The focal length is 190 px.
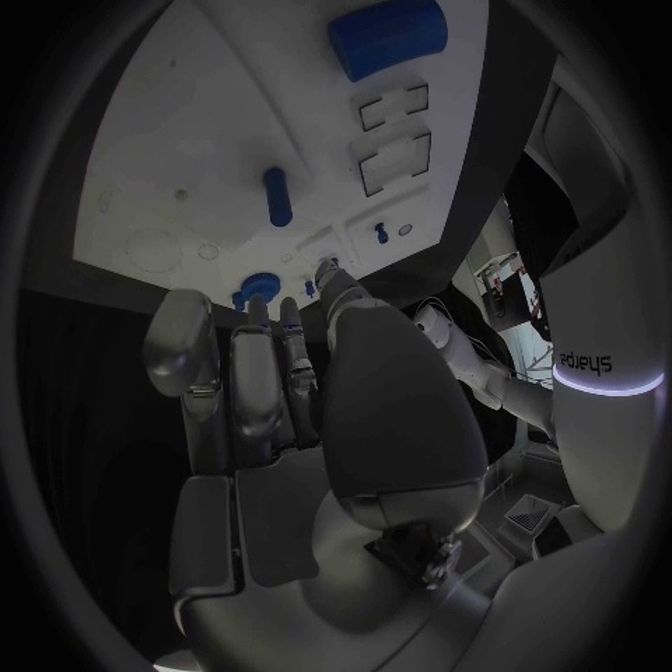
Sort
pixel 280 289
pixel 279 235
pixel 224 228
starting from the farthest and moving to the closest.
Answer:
pixel 280 289 > pixel 279 235 > pixel 224 228

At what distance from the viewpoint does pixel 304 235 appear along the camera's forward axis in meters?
0.215

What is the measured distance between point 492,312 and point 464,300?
1.346ft

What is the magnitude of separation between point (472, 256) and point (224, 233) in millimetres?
1794

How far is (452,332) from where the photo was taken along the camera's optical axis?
17.84 inches

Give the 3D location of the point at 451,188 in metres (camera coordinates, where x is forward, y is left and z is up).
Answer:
(0.195, -0.162, 0.159)

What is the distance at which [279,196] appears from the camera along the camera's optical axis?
0.116 m

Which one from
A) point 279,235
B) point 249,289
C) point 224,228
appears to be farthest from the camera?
point 249,289

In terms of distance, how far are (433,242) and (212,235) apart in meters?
0.363

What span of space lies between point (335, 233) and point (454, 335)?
414mm

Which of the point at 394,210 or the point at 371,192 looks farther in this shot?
the point at 394,210

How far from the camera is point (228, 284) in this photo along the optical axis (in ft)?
0.802

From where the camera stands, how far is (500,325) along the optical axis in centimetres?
137.1

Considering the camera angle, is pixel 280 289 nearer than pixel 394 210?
No

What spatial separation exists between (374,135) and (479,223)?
1.080ft

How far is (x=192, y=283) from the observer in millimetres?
207

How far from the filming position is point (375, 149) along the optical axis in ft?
0.398

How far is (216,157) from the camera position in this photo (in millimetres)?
91

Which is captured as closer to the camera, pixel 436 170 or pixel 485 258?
pixel 436 170

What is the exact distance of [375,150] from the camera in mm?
122

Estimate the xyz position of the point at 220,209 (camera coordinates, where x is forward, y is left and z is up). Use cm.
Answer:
(12.7, 9.2, 8.4)

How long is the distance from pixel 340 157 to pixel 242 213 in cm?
9.5

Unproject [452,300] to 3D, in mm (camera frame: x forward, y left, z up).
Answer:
(1242, -914, 210)
